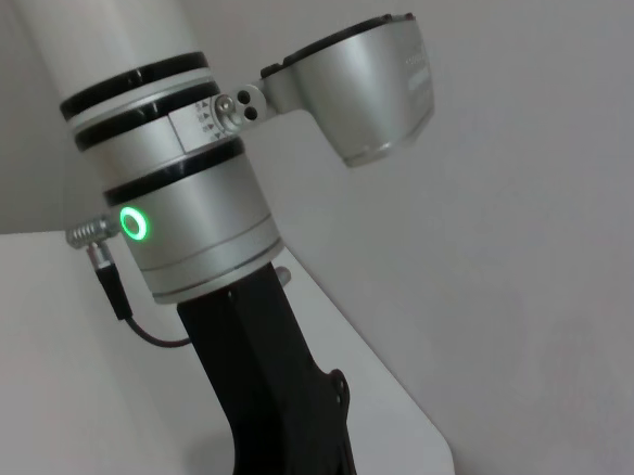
Question: The spot at pixel (388,210) is how far from the camera (centimeters)? Answer in a sentence.
Answer: Its depth is about 59 cm.

Question: The spot at pixel (52,165) is how far from the camera (centimeters)? Answer in a sentence.
Answer: Its depth is about 114 cm.

Question: The spot at pixel (483,298) is how far from the camera (centimeters)? Answer in a sentence.
Answer: Its depth is about 52 cm.

